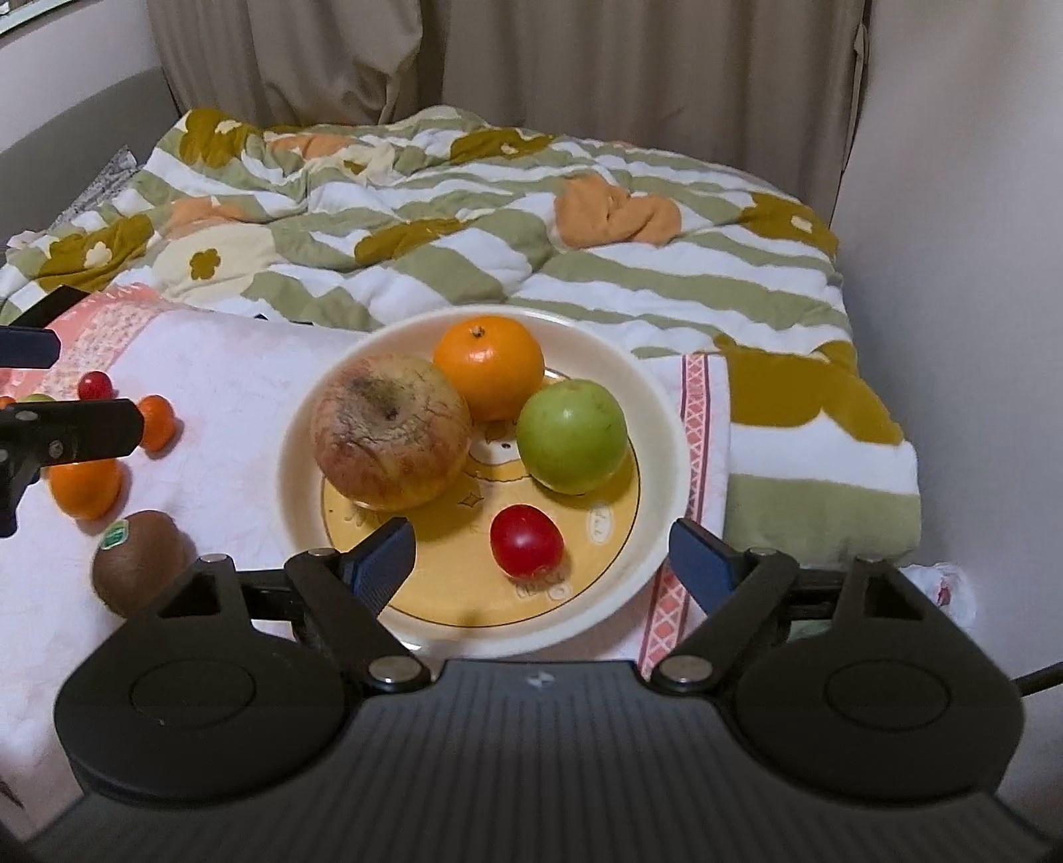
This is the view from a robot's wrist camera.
Operator: To set a sponge in the same half of the image as the part of the pink-and-white cloth at pixel (234, 376), should the robot put it in the right or left half?
Robot: Left.
Operator: Taking max over x of the image's centre point and the pink-and-white cloth at pixel (234, 376), which would be picked, the centre or the object?
Robot: The centre.
Operator: If the wrist camera were aimed at the kiwi at pixel (141, 552), which way should it pan to aim at the green apple at pixel (570, 427), left or right?
Robot: Right.
Operator: If an outpainting tool extended the scene outward past the kiwi at pixel (141, 552), away from the green apple at pixel (570, 427), which border would grow, left or right?
Robot: Left.
